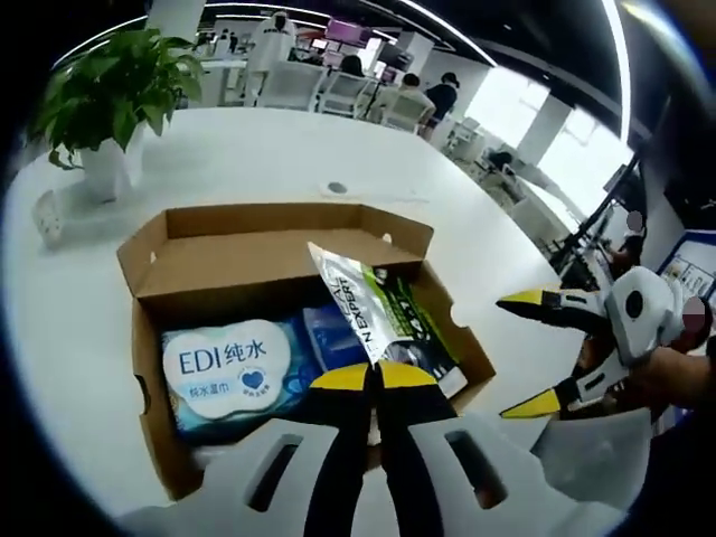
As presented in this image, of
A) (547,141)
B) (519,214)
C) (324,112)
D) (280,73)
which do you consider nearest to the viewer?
(280,73)

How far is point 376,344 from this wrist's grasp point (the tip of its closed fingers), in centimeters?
1.2

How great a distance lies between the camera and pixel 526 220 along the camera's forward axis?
6.392 ft

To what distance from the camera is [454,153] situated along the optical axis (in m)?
4.280

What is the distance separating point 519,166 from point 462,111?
213.3 cm

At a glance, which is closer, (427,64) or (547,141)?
(547,141)

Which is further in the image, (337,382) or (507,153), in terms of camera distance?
(507,153)

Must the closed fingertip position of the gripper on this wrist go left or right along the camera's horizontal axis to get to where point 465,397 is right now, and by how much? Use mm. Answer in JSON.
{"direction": "right", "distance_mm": 92}

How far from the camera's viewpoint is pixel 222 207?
25.9 cm

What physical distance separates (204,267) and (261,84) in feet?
6.780

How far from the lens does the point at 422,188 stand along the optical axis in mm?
626

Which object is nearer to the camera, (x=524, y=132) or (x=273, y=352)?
(x=273, y=352)

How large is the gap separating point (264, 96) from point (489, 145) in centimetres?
439.1

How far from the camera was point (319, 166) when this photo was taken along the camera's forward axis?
512mm

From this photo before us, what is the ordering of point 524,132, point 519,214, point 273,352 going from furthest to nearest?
1. point 524,132
2. point 519,214
3. point 273,352

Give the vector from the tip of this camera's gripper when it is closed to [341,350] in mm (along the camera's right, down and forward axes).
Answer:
(-20, 29, 71)

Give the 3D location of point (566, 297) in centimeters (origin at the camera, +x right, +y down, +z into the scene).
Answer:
(19.8, 3.8, 17.2)

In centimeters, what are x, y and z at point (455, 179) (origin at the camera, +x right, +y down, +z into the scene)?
(33.1, -29.8, 81.5)

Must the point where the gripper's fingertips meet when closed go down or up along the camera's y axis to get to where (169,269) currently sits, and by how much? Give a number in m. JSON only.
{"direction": "up", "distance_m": 0.041}

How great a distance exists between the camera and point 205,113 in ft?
1.826

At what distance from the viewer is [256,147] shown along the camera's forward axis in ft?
1.597

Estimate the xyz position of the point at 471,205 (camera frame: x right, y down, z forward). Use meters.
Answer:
(0.330, -0.171, 0.691)

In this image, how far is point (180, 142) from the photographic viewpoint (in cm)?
40.4

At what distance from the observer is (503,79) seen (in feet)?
11.900

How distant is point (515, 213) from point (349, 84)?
85.91 inches

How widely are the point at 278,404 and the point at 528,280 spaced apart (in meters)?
0.626

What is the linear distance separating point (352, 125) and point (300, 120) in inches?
8.83
